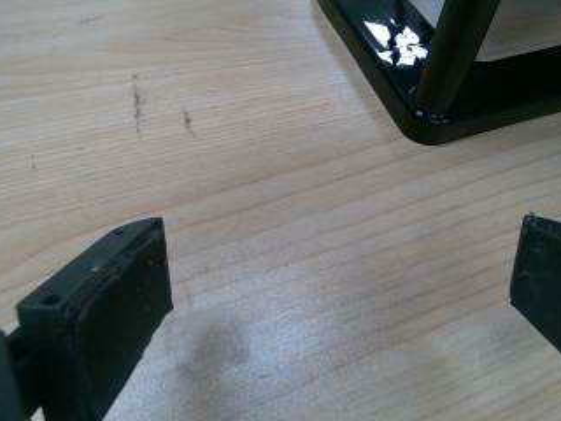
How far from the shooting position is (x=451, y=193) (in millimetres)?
145

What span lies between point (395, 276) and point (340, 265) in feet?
0.062

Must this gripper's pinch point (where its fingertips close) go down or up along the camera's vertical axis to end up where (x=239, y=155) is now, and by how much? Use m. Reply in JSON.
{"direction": "up", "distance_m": 0.030}

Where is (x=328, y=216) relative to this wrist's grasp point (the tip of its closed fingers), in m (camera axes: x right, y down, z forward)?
(0.003, -0.005, 0.029)

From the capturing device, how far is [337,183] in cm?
15.0

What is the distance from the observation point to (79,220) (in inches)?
5.73

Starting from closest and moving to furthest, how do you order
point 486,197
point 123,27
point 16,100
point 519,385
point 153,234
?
point 153,234, point 519,385, point 486,197, point 16,100, point 123,27

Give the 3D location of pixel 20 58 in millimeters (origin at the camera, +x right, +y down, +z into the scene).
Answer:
(-132, -77, 198)

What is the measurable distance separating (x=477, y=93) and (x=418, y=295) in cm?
9.2

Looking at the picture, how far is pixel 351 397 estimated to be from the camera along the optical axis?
4.31 inches

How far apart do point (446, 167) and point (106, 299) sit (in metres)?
0.133

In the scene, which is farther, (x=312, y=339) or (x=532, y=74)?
(x=532, y=74)

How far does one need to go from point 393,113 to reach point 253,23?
97mm

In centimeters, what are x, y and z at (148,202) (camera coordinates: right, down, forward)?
(-5.1, -0.3, 14.9)

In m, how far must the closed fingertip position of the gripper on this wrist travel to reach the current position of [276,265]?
0.028

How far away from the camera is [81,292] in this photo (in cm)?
6.4

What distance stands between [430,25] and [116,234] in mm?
173

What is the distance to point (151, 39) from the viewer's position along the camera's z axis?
20.3cm

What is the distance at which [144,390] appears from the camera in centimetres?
11.3

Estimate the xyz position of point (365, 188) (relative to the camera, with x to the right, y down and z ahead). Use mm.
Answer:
(33, -9, 148)

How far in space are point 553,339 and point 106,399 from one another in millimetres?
90

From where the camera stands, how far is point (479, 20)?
120 millimetres

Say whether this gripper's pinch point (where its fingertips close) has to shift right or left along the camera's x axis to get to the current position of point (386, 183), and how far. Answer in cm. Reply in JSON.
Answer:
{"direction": "right", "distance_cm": 2.7}

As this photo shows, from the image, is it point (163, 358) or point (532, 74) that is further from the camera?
point (532, 74)

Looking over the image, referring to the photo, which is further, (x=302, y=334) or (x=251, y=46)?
(x=251, y=46)

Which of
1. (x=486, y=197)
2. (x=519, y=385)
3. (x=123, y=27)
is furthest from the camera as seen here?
(x=123, y=27)

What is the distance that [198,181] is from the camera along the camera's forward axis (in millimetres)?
153
